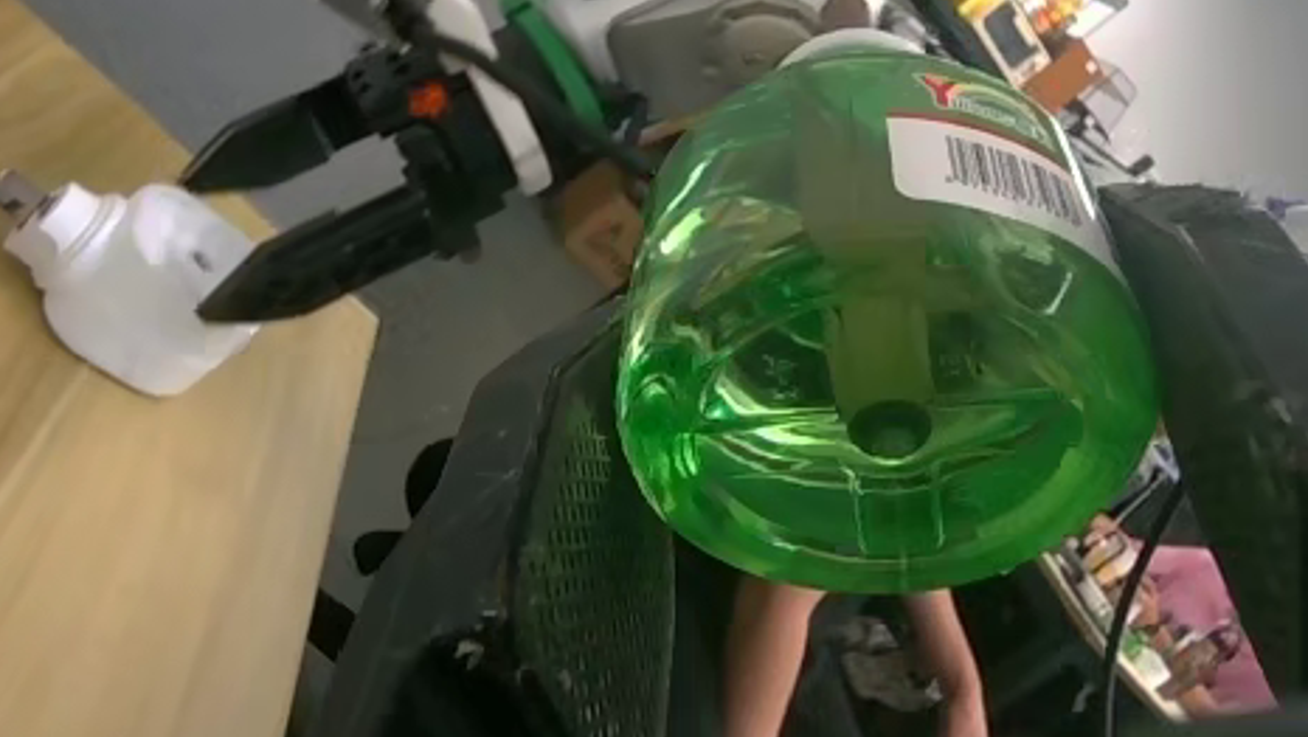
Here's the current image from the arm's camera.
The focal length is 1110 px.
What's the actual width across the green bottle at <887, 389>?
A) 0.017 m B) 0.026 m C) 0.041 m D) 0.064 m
C
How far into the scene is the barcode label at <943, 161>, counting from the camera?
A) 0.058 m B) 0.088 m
B
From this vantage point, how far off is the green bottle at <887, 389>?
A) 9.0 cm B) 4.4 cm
A
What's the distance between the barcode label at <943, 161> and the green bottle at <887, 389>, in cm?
1.9 cm
